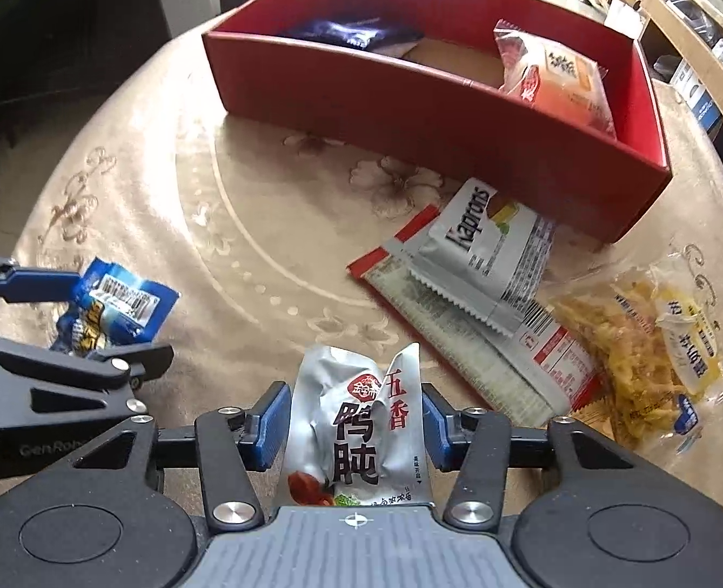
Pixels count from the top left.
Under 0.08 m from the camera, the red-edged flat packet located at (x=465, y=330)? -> No.
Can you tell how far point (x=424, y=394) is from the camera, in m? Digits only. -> 0.123
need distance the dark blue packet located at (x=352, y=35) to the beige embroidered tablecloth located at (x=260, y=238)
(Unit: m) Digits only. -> 0.167
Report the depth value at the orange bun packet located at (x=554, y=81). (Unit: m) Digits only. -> 0.188
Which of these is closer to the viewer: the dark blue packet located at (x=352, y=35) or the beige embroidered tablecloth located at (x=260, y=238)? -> beige embroidered tablecloth
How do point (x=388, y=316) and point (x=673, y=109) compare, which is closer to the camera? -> point (x=388, y=316)
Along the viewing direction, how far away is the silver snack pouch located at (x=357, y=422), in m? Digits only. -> 0.128
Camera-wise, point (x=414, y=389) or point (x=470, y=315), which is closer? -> point (x=414, y=389)
